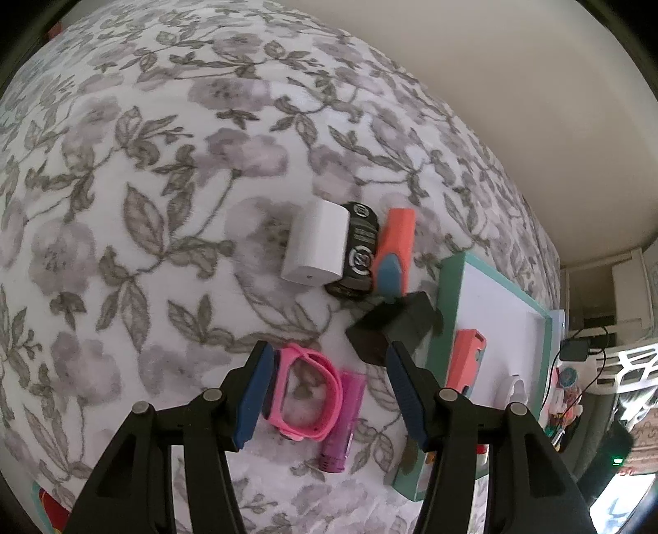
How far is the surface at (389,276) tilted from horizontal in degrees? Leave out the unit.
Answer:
65
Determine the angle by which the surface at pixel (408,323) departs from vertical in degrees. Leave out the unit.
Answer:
83
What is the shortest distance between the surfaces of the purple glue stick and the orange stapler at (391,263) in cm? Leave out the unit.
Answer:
5.4
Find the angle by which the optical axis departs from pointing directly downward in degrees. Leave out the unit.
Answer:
27
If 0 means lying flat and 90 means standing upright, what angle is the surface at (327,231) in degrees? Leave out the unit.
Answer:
2
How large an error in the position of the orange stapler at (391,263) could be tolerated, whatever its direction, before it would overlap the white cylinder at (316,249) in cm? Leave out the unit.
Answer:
2.3
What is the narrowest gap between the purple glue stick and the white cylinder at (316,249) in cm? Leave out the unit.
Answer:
5.9
